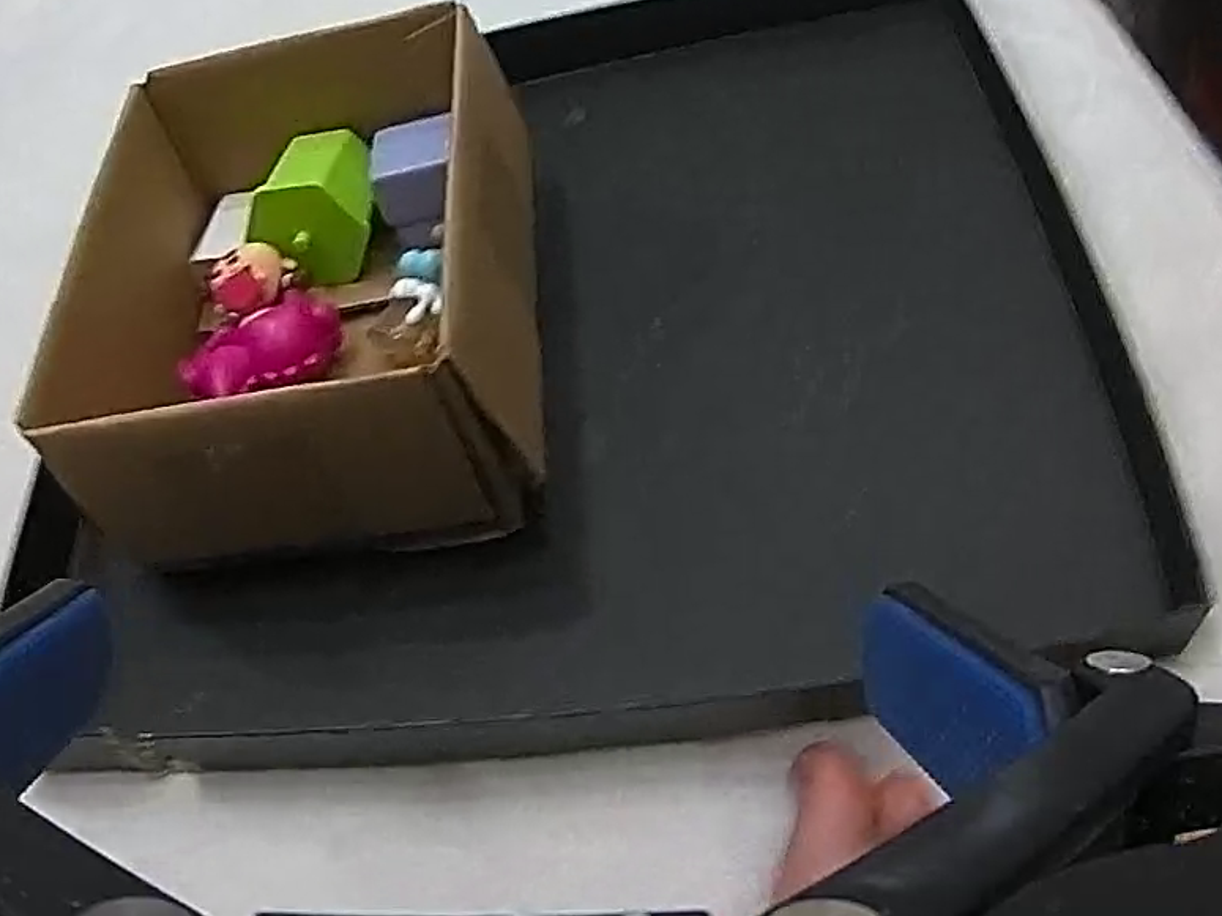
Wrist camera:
(1) Which side of the black tray at (839, 358) would you tap to send it away from the middle of the picture, left or right?
Solution: left
(2) To slide the green block at (312, 202) away from the centre of the photo, which side of it should you push on, right or left?
Solution: right
